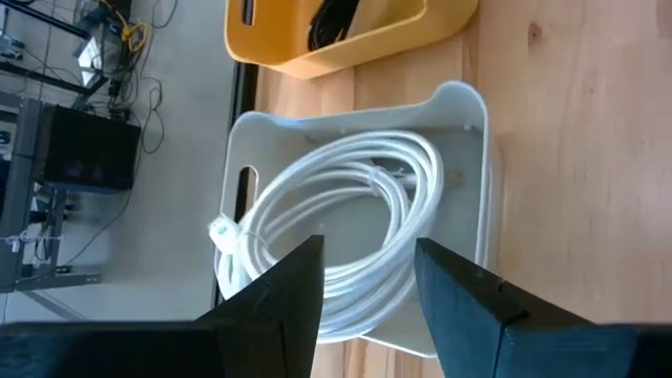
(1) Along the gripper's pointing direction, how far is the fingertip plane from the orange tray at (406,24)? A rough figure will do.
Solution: 16 cm
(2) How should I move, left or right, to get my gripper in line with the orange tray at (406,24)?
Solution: Right
